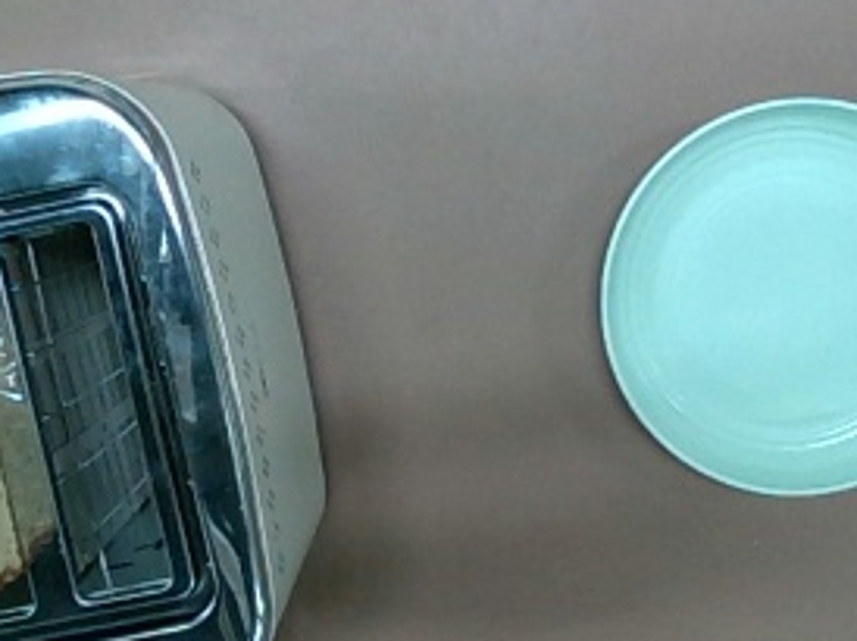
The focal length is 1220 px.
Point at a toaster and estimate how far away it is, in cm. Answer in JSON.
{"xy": [98, 220], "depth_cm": 43.0}
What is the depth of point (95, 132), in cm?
42.5
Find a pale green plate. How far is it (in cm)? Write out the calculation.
Pixel: (802, 267)
Edge pixels: (800, 101), (800, 492)
Size in the image = 492 - 101 = 391 px
Real size ≈ 19.6 cm
Distance from the camera = focal length × real size / size in the image = 1220 × 19.6 / 391 = 61.2 cm
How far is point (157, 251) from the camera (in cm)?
43.3
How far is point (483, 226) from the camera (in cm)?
61.4
